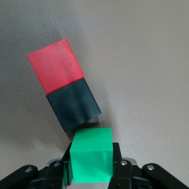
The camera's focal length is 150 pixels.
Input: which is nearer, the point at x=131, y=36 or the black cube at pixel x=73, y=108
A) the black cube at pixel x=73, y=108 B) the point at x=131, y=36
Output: A)
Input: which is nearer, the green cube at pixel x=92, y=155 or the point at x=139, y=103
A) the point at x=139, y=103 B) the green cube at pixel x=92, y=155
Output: B)
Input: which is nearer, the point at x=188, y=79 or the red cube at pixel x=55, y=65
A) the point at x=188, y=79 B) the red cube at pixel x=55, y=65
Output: B)
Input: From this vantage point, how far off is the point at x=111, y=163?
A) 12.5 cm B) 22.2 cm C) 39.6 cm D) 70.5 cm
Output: A)
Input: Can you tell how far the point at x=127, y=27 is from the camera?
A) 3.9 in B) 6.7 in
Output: B)
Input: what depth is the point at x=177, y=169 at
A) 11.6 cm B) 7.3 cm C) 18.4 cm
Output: C)
